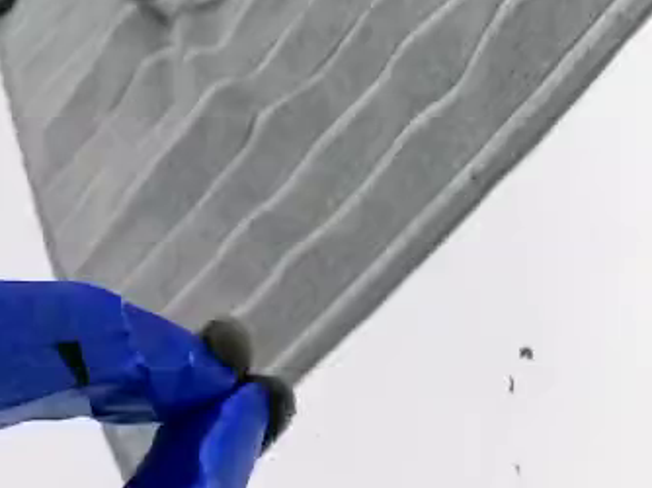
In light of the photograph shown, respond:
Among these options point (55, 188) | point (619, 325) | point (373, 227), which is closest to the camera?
point (619, 325)

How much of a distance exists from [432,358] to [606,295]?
0.148ft

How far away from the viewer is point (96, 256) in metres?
0.308

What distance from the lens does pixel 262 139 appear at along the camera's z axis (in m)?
0.277

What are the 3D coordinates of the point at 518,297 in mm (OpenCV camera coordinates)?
(46, 13, 210)

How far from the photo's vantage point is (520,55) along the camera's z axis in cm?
22.9

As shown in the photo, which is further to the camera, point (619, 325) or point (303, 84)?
point (303, 84)

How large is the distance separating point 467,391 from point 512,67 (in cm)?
8.4

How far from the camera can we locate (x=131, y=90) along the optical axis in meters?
0.322

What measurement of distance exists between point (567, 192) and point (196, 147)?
13.1 centimetres

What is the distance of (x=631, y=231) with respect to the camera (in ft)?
0.654

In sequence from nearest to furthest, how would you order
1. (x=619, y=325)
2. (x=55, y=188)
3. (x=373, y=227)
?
(x=619, y=325) < (x=373, y=227) < (x=55, y=188)

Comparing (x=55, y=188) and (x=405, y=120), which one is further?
(x=55, y=188)

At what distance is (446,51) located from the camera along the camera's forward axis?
0.802ft

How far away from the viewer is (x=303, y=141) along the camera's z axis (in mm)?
266

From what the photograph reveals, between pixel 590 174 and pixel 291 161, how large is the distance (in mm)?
93

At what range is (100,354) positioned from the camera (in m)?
0.101

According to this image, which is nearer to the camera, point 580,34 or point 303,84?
point 580,34

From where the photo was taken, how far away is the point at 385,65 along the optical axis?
10.09 inches

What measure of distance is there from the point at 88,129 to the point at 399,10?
132 mm

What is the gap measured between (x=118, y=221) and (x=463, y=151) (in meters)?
0.132

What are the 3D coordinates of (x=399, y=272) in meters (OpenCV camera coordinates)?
(0.019, 0.007, 0.231)

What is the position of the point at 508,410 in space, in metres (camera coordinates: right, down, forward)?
(0.043, 0.039, 0.204)
